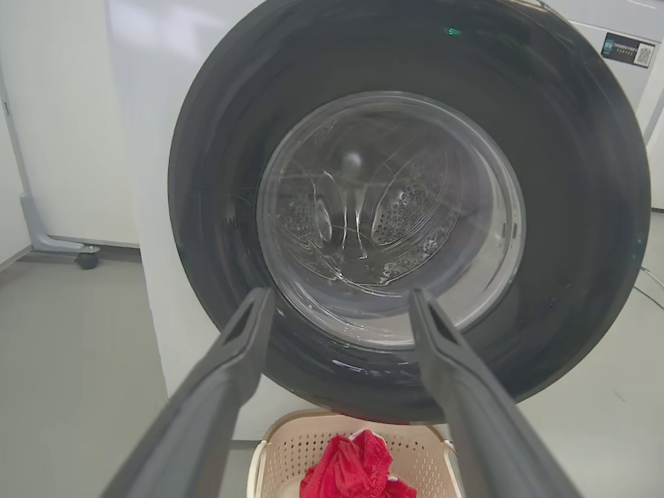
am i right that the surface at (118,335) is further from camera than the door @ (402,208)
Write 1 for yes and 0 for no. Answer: 1
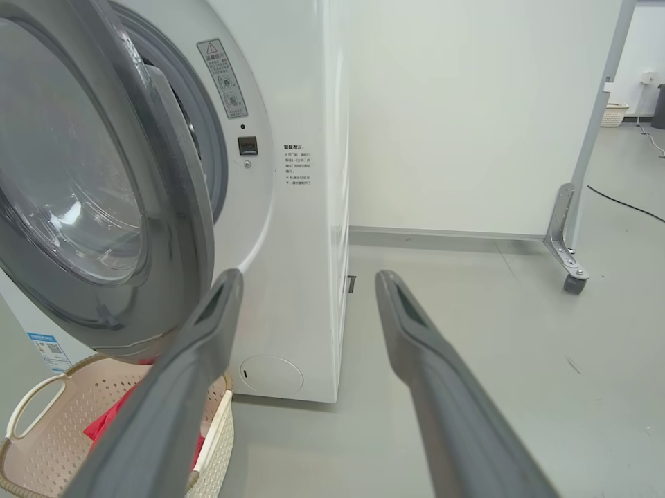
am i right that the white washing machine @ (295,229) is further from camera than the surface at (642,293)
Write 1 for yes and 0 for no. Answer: 0
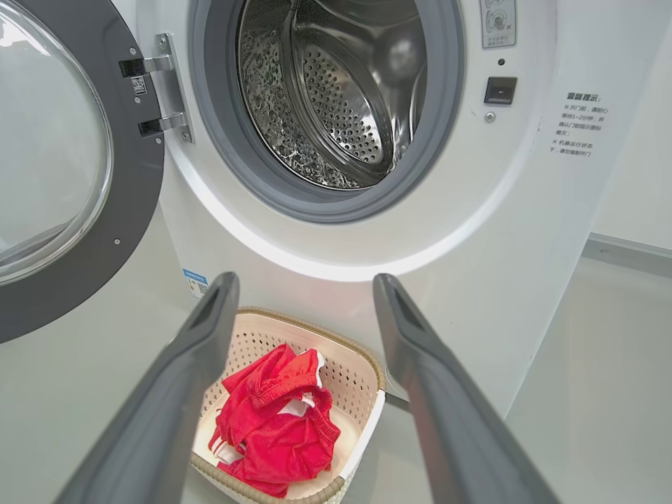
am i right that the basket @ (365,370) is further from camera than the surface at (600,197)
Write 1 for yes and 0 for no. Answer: 1
